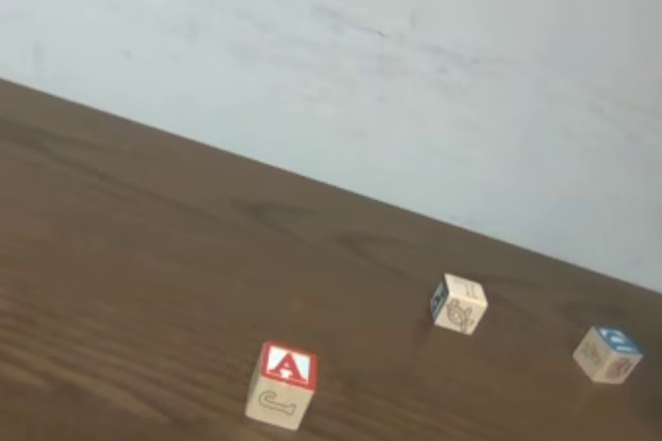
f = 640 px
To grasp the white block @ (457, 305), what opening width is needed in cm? Approx. 3.8 cm.
